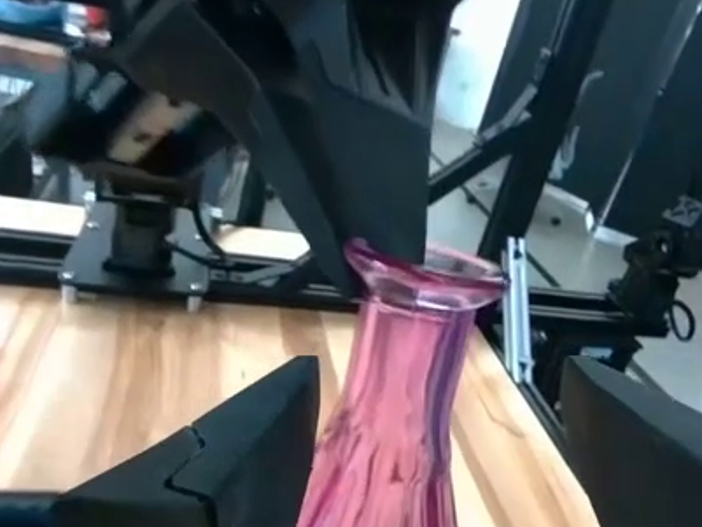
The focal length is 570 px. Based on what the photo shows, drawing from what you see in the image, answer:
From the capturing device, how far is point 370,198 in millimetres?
117

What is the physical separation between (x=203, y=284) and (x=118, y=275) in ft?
0.247

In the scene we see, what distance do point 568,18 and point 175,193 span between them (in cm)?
38.7

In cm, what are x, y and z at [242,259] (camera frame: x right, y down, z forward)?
(-11.4, -0.3, 61.4)

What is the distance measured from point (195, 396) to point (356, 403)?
0.366m

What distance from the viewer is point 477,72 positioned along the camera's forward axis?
14.789ft

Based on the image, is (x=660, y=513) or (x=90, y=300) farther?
(x=90, y=300)

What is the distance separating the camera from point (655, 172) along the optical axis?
3725 mm

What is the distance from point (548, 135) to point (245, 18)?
0.473m

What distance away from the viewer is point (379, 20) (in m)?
0.134

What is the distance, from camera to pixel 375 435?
0.109 metres

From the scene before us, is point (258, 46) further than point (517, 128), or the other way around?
point (517, 128)

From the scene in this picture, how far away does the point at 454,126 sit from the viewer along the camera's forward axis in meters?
4.731

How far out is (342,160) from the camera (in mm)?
118

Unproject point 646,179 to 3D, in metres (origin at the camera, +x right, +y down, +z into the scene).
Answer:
(2.028, -0.578, 3.743)

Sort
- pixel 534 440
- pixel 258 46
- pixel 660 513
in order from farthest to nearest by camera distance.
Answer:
1. pixel 534 440
2. pixel 258 46
3. pixel 660 513

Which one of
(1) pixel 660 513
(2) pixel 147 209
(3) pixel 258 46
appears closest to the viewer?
(1) pixel 660 513

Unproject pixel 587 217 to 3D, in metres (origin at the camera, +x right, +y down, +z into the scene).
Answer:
(1.708, -0.330, 3.980)

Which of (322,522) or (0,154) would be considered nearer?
(322,522)

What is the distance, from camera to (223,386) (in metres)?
0.467

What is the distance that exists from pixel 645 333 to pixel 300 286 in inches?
17.91

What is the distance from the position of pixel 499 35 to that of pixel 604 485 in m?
4.728

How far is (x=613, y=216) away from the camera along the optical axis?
12.682 feet
